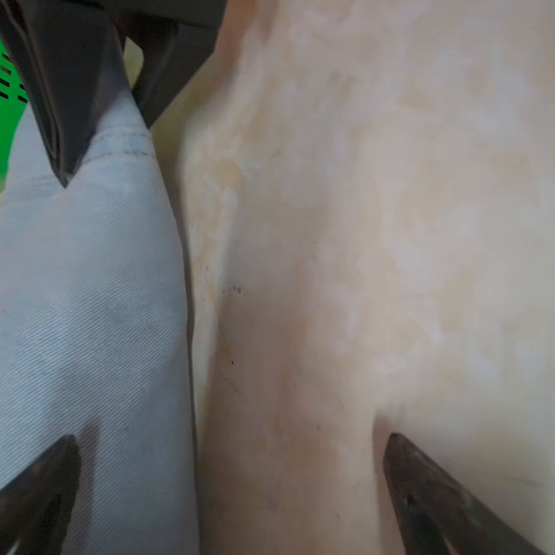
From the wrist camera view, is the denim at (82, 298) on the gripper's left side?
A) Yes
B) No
A
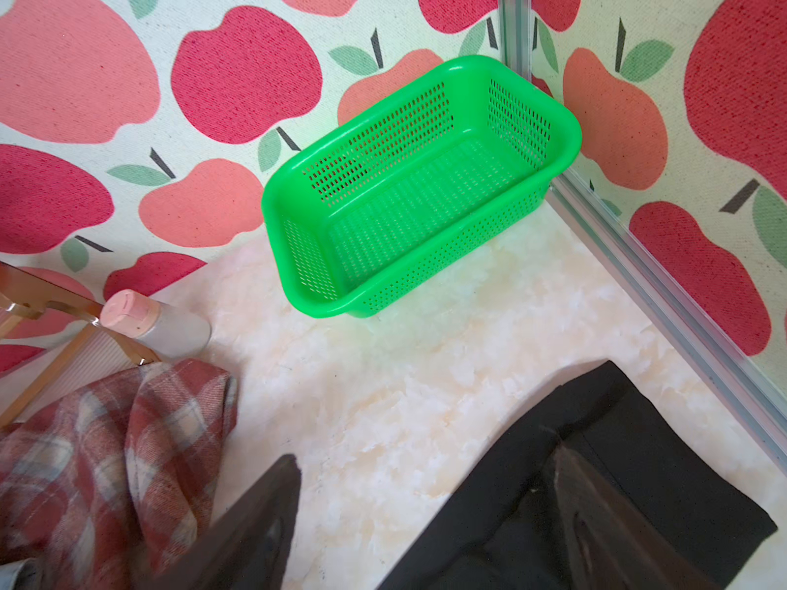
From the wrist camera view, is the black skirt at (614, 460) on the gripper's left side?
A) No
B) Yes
A
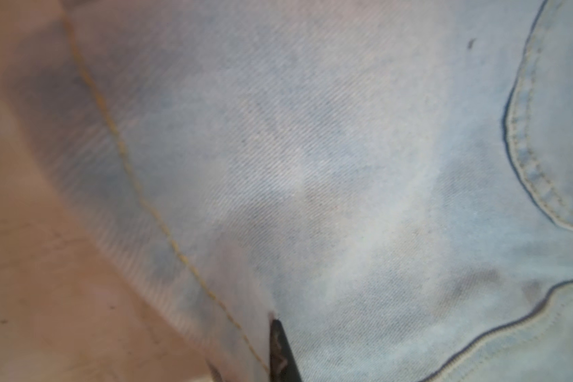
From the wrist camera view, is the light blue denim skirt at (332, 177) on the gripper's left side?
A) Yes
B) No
B
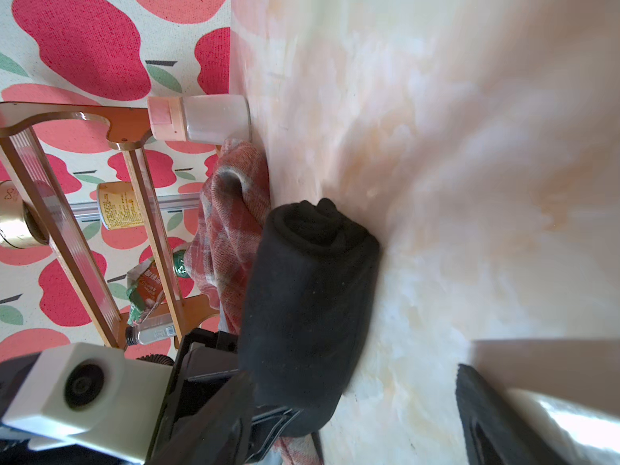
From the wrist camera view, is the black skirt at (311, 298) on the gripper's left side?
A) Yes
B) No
A
